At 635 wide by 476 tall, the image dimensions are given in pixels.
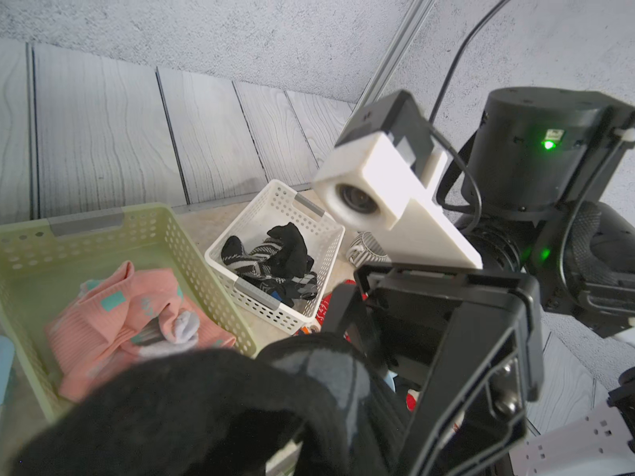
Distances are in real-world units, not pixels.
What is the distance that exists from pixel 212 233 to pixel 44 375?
313 millimetres

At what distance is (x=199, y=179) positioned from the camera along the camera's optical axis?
0.585 meters

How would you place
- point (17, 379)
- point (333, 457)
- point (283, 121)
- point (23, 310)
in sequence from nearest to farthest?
point (333, 457) → point (17, 379) → point (23, 310) → point (283, 121)

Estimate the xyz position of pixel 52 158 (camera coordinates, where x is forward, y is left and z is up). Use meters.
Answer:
(0.388, 0.360, 0.100)

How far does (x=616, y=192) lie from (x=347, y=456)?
71.5cm

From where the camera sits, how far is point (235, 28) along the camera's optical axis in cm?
43.1

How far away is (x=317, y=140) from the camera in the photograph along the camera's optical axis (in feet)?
2.511

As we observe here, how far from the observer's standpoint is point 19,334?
0.299 meters

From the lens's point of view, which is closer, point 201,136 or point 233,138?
point 201,136

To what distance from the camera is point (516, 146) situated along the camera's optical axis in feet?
0.418

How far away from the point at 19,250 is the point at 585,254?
56.4 cm

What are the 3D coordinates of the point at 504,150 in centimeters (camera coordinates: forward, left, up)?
(13.2, -9.5, 4.1)

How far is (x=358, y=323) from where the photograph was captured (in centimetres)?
13.7

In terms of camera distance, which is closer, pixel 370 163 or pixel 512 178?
pixel 370 163

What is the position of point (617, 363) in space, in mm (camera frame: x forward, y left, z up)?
(559, -687, -269)

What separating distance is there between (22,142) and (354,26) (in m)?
0.574

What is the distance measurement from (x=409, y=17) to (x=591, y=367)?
882 mm

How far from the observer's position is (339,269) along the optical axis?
0.672 metres

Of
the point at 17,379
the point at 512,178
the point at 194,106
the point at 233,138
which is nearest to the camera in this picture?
the point at 512,178

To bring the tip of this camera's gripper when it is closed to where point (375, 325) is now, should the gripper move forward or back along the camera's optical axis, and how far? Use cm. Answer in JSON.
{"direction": "forward", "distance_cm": 5.0}

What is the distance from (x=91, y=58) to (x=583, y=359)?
1.068 meters

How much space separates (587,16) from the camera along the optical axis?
46.5 centimetres

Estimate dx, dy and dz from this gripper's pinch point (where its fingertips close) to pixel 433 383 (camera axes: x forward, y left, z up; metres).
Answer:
(-0.013, -0.031, 0.013)

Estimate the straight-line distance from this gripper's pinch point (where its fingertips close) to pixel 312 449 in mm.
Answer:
32

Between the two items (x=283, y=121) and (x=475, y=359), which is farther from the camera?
(x=283, y=121)

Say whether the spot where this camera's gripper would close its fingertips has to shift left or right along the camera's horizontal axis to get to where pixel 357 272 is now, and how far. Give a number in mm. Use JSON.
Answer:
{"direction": "right", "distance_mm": 20}

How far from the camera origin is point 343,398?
7.3cm
